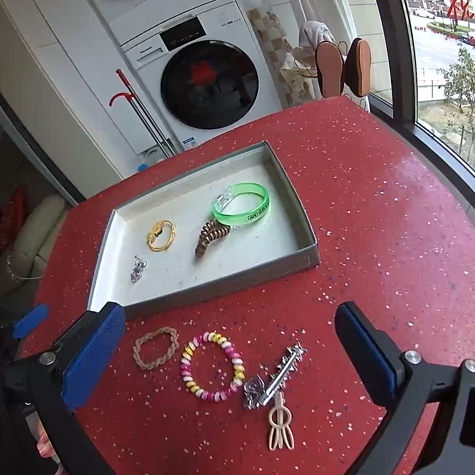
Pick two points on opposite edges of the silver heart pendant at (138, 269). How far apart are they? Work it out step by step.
Physical span ≈ 3.4 cm
Endpoints: (135, 282), (141, 258)
Apparent span = √((141 - 135)² + (282 - 258)²) = 25 px
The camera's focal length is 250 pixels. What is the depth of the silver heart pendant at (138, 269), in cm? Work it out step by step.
Depth = focal length × physical span / apparent span = 250 × 3.4 / 25 = 34.0 cm
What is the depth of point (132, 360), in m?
0.250
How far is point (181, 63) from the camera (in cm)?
97.6
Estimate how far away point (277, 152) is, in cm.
38.7
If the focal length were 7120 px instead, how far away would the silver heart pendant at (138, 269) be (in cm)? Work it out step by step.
Depth = focal length × physical span / apparent span = 7120 × 3.4 / 25 = 968.3 cm
